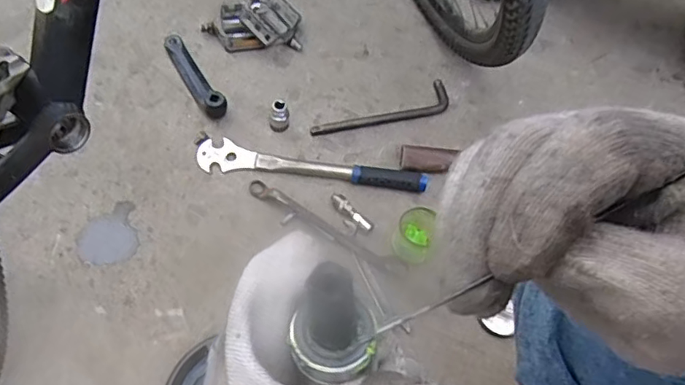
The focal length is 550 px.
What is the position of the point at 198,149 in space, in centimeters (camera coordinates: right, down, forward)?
(-22.6, -6.8, 84.6)

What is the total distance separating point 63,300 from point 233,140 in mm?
341

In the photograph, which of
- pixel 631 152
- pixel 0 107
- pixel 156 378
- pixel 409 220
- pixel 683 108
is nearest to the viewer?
pixel 631 152

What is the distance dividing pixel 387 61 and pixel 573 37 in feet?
1.171

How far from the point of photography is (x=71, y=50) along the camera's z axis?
46.5 centimetres

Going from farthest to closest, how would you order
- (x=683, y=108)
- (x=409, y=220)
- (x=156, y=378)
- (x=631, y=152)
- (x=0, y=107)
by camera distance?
(x=683, y=108), (x=409, y=220), (x=156, y=378), (x=0, y=107), (x=631, y=152)

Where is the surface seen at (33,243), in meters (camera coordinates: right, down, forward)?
(-0.432, 0.072, 0.731)

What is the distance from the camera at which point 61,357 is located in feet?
2.159

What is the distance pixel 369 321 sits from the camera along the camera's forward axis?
0.624ft

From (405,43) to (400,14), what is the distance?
0.077 m

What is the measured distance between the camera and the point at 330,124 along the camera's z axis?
2.941 ft

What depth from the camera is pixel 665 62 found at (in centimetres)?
105.2

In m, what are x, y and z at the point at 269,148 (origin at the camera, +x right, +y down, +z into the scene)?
(-0.116, -0.070, 0.863)

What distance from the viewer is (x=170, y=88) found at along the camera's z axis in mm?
912

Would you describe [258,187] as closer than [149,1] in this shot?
Yes

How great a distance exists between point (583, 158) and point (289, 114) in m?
0.771

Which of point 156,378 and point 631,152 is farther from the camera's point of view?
point 156,378

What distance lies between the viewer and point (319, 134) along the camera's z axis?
0.887 m

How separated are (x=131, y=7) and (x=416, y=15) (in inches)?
21.20

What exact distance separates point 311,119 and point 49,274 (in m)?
0.460

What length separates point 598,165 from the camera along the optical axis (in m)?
0.164

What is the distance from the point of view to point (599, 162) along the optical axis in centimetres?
16.4

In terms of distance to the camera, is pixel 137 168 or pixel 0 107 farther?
pixel 137 168
